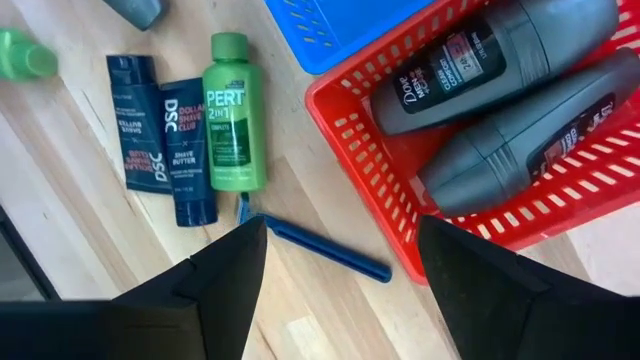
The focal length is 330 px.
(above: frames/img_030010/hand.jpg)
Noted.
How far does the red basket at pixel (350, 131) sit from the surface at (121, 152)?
~7.0 in
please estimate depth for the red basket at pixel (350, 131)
Around 6.9 in.
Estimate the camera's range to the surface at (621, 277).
Roughly 7.3 in from the viewpoint.
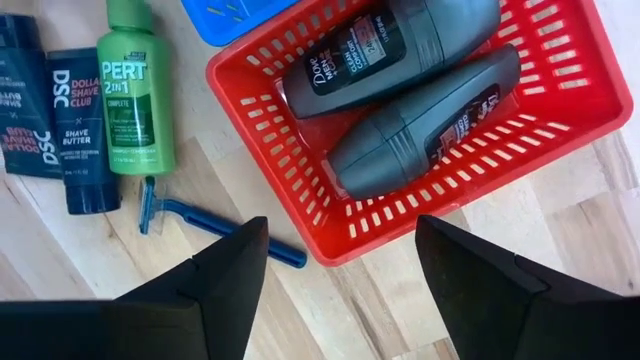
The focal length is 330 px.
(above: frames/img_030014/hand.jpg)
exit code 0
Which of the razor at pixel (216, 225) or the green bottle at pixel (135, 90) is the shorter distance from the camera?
That would be the green bottle.
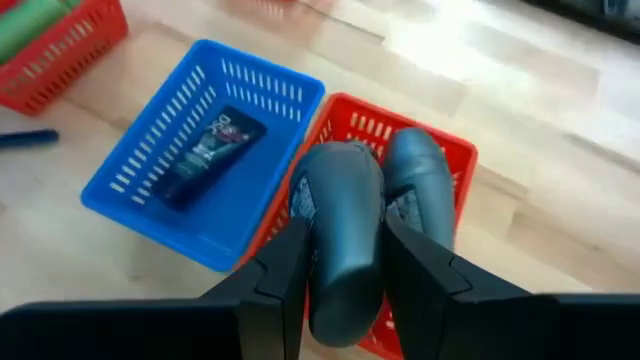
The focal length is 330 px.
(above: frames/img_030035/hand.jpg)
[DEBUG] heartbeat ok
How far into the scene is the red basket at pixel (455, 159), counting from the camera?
8.9 in or so.
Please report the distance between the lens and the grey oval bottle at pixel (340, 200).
The camera is 3.9 in from the grey oval bottle at pixel (340, 200).
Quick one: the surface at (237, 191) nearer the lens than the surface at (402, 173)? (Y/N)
N.
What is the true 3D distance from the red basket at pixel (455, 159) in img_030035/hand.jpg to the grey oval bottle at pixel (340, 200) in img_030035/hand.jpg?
Around 6.1 in, point to point.
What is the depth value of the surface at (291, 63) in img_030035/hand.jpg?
It's about 12.7 in away.
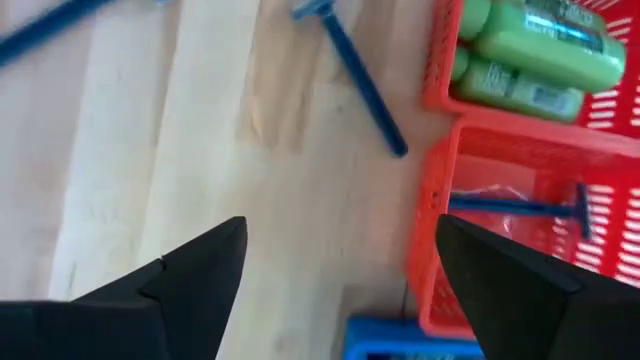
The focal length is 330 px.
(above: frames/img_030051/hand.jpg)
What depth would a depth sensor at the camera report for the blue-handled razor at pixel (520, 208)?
I'd say 8.9 in.
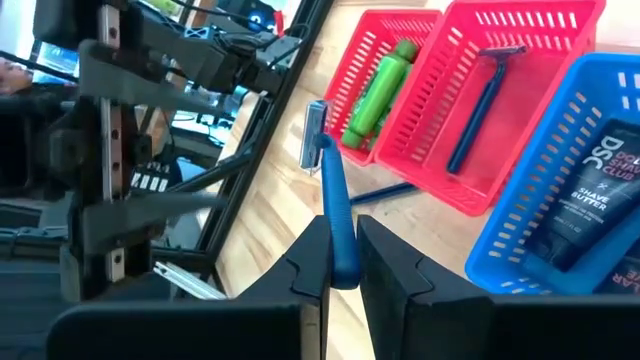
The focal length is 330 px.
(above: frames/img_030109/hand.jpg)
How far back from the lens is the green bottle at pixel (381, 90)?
Looks like 12.8 in.
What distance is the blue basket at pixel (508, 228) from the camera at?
It's roughly 8.3 in from the lens.
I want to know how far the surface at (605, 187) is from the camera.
Estimated at 7.6 in.
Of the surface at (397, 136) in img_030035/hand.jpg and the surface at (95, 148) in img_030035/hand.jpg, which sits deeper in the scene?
That would be the surface at (95, 148) in img_030035/hand.jpg.
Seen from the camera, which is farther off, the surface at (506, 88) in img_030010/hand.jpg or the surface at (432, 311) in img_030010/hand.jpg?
That's the surface at (432, 311) in img_030010/hand.jpg.
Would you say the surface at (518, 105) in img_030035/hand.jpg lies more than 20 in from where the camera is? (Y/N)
N.
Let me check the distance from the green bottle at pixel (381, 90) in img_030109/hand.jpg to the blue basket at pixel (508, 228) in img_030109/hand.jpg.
That's roughly 6.9 in.
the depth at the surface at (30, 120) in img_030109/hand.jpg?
It's roughly 7.1 in from the lens.
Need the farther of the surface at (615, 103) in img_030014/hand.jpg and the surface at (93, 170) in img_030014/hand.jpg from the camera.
The surface at (93, 170) in img_030014/hand.jpg.
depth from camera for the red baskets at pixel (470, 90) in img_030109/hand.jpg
Looks like 11.8 in.
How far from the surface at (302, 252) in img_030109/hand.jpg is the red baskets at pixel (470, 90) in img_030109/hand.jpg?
Straight line: 11.1 in.
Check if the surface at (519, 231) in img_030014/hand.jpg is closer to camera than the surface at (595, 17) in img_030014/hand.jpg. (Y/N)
N.
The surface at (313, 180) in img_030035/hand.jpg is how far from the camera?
4.3 in.
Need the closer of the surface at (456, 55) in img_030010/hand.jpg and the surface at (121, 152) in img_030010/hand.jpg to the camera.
Pretty sure it's the surface at (456, 55) in img_030010/hand.jpg.
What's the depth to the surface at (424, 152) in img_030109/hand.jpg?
Depth: 12.4 in.
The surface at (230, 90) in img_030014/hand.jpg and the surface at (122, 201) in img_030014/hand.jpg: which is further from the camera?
The surface at (122, 201) in img_030014/hand.jpg is the more distant one.
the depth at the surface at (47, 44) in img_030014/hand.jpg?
7.9 in from the camera.
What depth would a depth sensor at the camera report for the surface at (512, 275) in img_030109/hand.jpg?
I'd say 8.5 in.
